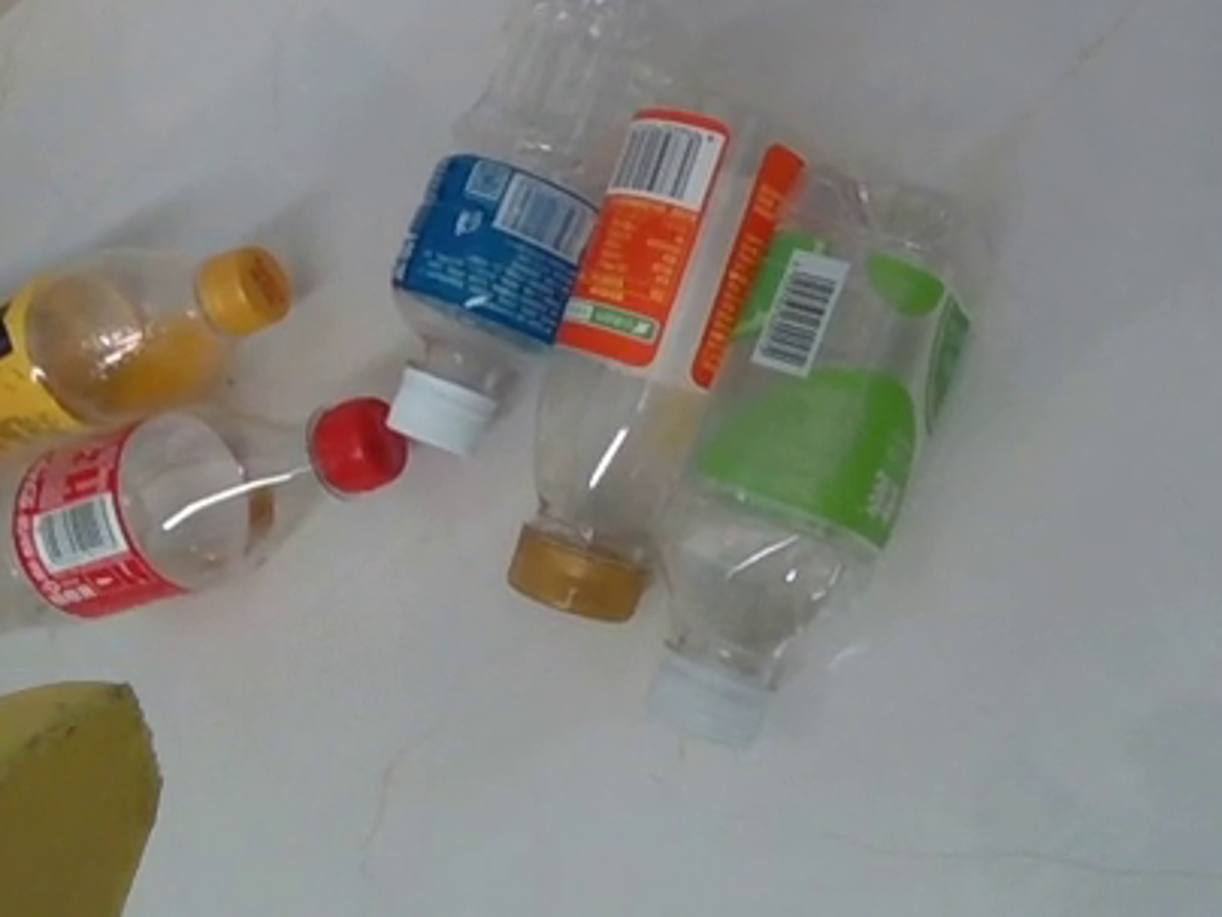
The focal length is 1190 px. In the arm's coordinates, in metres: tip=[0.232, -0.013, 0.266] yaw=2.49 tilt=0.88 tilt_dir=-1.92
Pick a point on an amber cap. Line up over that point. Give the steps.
Amber cap: pixel (579, 573)
Where the gripper would land: (1049, 763)
Gap right in the image ≈ -0.122 m
Gap up in the image ≈ 0.050 m
Image right, in the arm's axes = (cos(yaw), sin(yaw)) = (cos(2.49), sin(2.49)) = (-0.795, 0.606)
Image up, in the arm's axes = (-sin(yaw), cos(yaw)) = (-0.606, -0.795)
Move = gap right · image right + gap up · image up = -0.122 · (-0.795, 0.606) + 0.050 · (-0.606, -0.795) = (0.067, -0.114) m
Target = tip + move = (0.232, -0.013) + (0.067, -0.114) = (0.299, -0.127) m
Length of the move = √(0.067² + (-0.114)²) = 0.132 m
Lined up to begin with (within 0.02 m)? 0.132 ≥ 0.02, so no
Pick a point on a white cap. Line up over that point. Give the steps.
White cap: pixel (443, 410)
Where the gripper would land: (1049, 763)
Gap right in the image ≈ -0.171 m
Gap up in the image ≈ 0.102 m
Image right, in the arm's axes = (cos(yaw), sin(yaw)) = (cos(2.49), sin(2.49)) = (-0.795, 0.606)
Image up, in the arm's axes = (-sin(yaw), cos(yaw)) = (-0.606, -0.795)
Move = gap right · image right + gap up · image up = -0.171 · (-0.795, 0.606) + 0.102 · (-0.606, -0.795) = (0.074, -0.185) m
Target = tip + move = (0.232, -0.013) + (0.074, -0.185) = (0.306, -0.198) m
Length of the move = √(0.074² + (-0.185)²) = 0.199 m
Lined up to begin with (within 0.02 m)? 0.199 ≥ 0.02, so no
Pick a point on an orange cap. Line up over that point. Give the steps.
Orange cap: pixel (243, 292)
Where the gripper would land: (1049, 763)
Gap right in the image ≈ -0.259 m
Gap up in the image ≈ 0.153 m
Image right, in the arm's axes = (cos(yaw), sin(yaw)) = (cos(2.49), sin(2.49)) = (-0.795, 0.606)
Image up, in the arm's axes = (-sin(yaw), cos(yaw)) = (-0.606, -0.795)
Move = gap right · image right + gap up · image up = -0.259 · (-0.795, 0.606) + 0.153 · (-0.606, -0.795) = (0.113, -0.279) m
Target = tip + move = (0.232, -0.013) + (0.113, -0.279) = (0.345, -0.292) m
Length of the move = √(0.113² + (-0.279)²) = 0.301 m
Lined up to begin with (within 0.02 m)? 0.301 ≥ 0.02, so no
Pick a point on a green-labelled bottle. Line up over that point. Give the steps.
Green-labelled bottle: pixel (803, 431)
Where the gripper would land: (1049, 763)
Gap right in the image ≈ -0.051 m
Gap up in the image ≈ 0.082 m
Image right, in the arm's axes = (cos(yaw), sin(yaw)) = (cos(2.49), sin(2.49)) = (-0.795, 0.606)
Image up, in the arm's axes = (-sin(yaw), cos(yaw)) = (-0.606, -0.795)
Move = gap right · image right + gap up · image up = -0.051 · (-0.795, 0.606) + 0.082 · (-0.606, -0.795) = (-0.009, -0.096) m
Target = tip + move = (0.232, -0.013) + (-0.009, -0.096) = (0.223, -0.109) m
Length of the move = √((-0.009)² + (-0.096)²) = 0.096 m
Lined up to begin with (within 0.02 m)? 0.096 ≥ 0.02, so no
